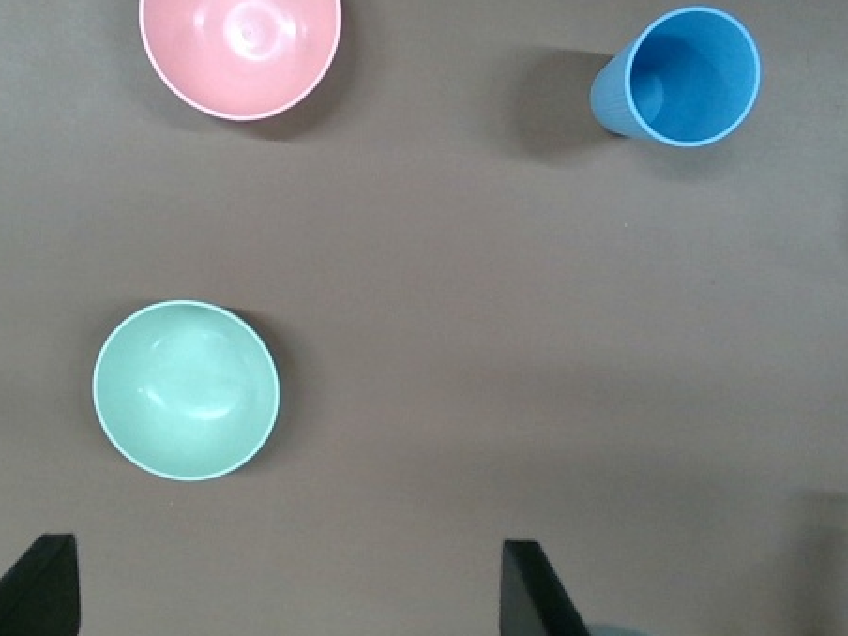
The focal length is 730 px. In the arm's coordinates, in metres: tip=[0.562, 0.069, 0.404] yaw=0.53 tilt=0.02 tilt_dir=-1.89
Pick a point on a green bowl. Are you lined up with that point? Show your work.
Green bowl: at (186, 391)
Where the gripper would land: (331, 302)
Gap right in the image: about -0.116 m
Gap up in the image: about -0.070 m
Image right, in the arm's axes = (cos(yaw), sin(yaw)) = (cos(0.53), sin(0.53)) = (0.863, 0.506)
Image up, in the arm's axes = (-sin(yaw), cos(yaw)) = (-0.506, 0.863)
Move = gap right * image right + gap up * image up = -0.116 * (0.863, 0.506) + (-0.070) * (-0.506, 0.863) = (-0.065, -0.119) m
Target = tip + move = (0.562, 0.069) + (-0.065, -0.119) = (0.497, -0.050) m
Length of the move = sqrt((-0.065)^2 + (-0.119)^2) = 0.136 m
Lined up (within 0.02 m)? 0.136 >= 0.02, so no
